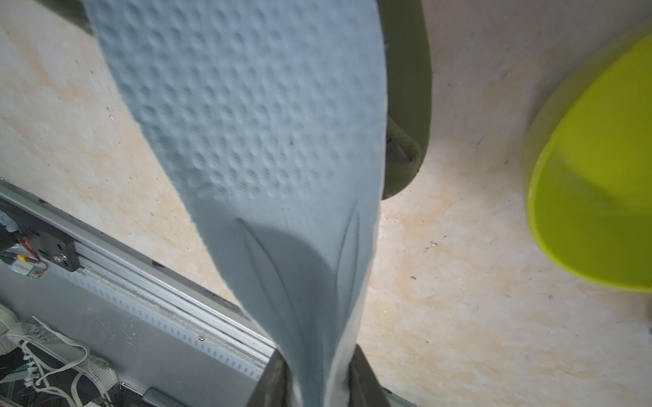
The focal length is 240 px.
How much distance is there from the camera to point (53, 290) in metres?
0.396

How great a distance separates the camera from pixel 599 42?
11.7 cm

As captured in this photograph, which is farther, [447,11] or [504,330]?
[504,330]

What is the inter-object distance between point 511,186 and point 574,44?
70mm

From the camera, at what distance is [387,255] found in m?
0.204

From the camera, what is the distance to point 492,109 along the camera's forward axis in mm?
138

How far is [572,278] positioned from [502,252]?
0.051 m

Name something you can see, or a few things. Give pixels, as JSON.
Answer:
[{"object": "pale-blue insole", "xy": [258, 118]}]

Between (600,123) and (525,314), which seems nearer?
(600,123)

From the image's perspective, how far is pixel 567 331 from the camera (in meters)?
0.198

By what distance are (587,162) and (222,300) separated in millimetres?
354

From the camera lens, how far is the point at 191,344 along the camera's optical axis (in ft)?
1.212

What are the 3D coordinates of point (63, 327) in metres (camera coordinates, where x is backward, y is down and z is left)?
(-0.475, 0.246, 0.560)

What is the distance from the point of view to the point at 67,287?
377mm

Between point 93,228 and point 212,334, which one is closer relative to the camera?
point 93,228

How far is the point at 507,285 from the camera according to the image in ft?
0.623

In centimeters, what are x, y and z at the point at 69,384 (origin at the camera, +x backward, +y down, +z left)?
(-46.9, 35.9, 54.6)

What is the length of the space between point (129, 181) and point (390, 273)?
273mm
